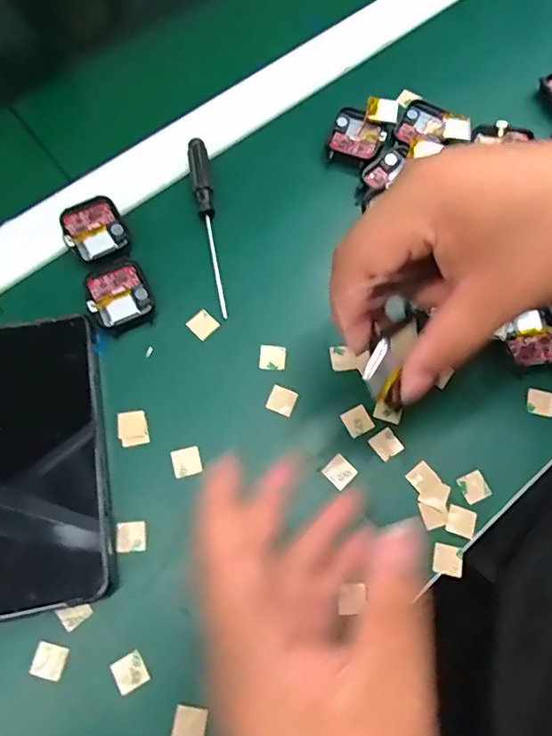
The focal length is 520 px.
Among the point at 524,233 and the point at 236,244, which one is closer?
the point at 524,233

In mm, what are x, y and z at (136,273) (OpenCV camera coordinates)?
(-89, -61, 334)

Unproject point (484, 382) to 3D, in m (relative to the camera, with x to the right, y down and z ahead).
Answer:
(0.128, 0.009, 0.320)

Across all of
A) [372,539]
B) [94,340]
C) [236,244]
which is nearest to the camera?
[372,539]

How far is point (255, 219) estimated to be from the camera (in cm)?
35.5

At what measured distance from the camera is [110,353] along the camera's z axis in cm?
31.6

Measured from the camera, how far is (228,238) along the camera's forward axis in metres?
0.347

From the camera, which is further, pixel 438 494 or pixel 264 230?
pixel 264 230

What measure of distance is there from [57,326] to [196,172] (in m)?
0.139

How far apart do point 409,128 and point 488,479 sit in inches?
9.72

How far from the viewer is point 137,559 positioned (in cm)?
28.2

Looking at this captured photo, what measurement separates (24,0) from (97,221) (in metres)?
0.794

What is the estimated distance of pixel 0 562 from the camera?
26.6 cm

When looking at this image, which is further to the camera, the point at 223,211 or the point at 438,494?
the point at 223,211

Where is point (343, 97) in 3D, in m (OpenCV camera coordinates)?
(0.050, -0.202, 0.390)

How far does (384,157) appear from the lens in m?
0.363

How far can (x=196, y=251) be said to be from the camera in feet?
1.123

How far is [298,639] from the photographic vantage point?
20.1 centimetres

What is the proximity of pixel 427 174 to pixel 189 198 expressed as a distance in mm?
194

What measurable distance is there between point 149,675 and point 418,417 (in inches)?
7.92

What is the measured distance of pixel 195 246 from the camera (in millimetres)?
343

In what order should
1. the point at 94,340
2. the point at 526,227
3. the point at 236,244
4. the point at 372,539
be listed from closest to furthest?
the point at 526,227 < the point at 372,539 < the point at 94,340 < the point at 236,244

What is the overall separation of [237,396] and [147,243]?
0.119 metres
